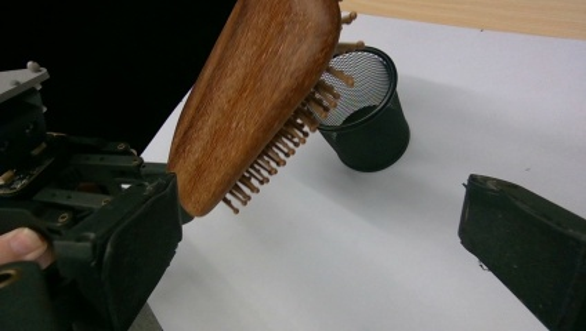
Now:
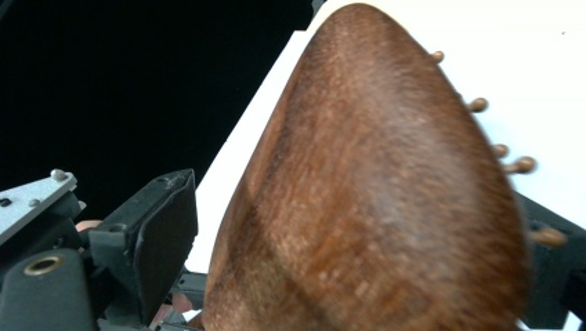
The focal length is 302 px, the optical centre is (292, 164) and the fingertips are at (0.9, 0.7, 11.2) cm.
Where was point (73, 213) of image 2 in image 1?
[41, 108]
